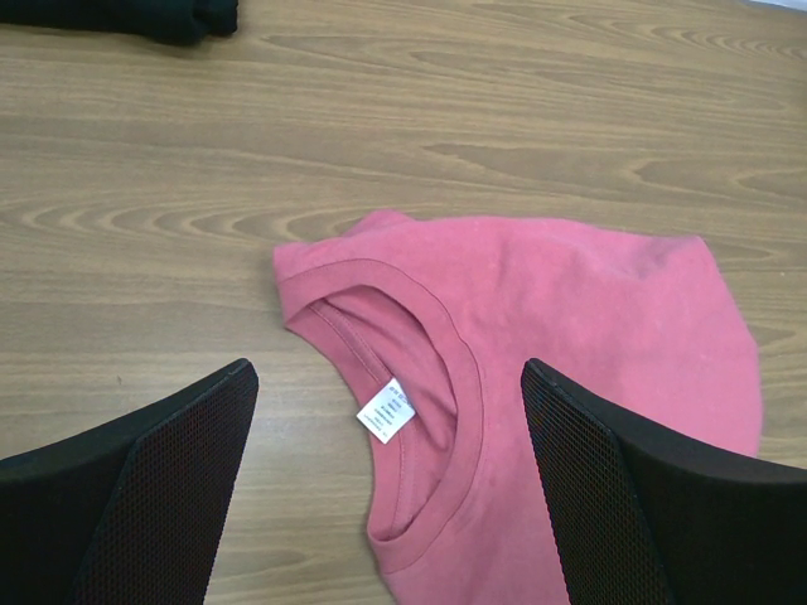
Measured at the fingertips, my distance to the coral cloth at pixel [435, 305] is 188 millimeters.
